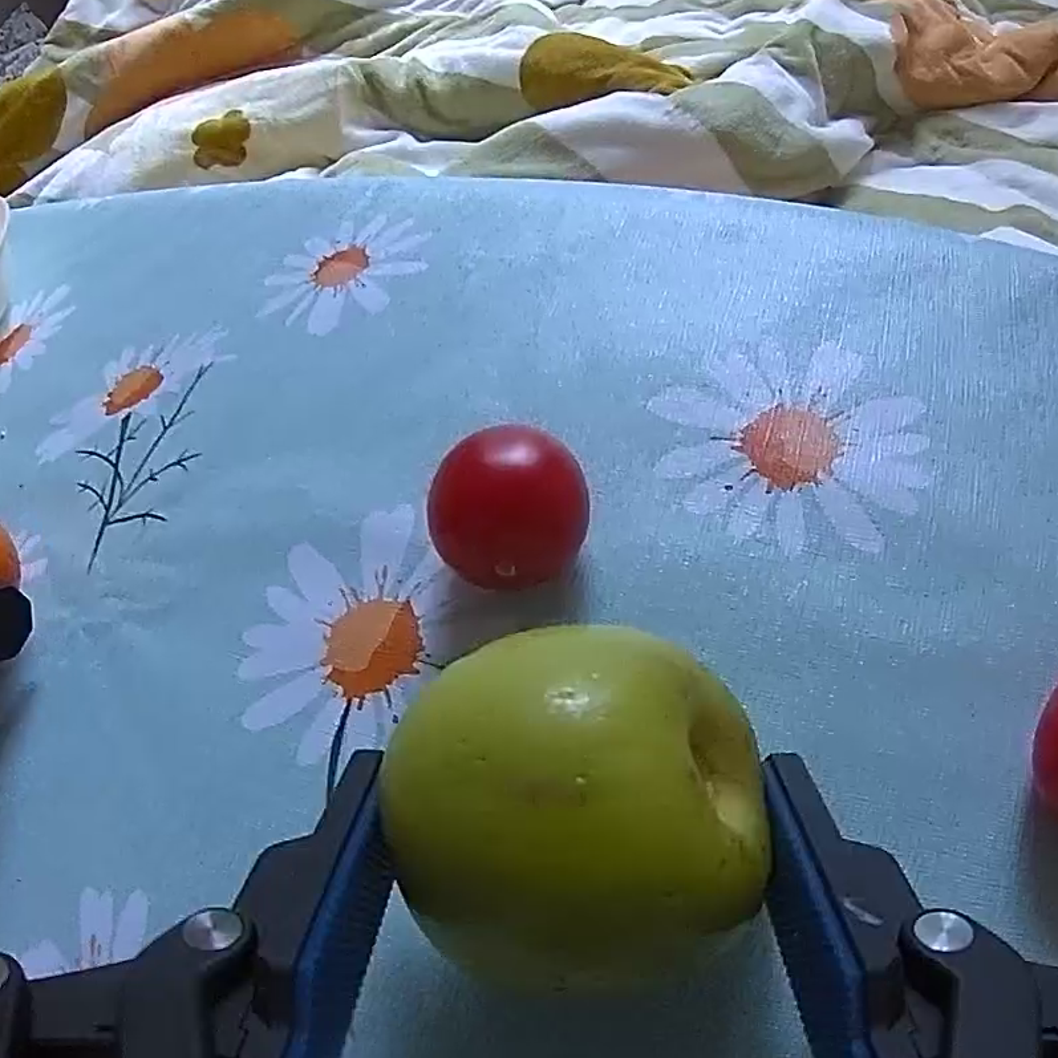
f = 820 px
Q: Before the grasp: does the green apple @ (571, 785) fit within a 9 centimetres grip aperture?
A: yes
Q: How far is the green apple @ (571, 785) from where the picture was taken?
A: 8.8 centimetres
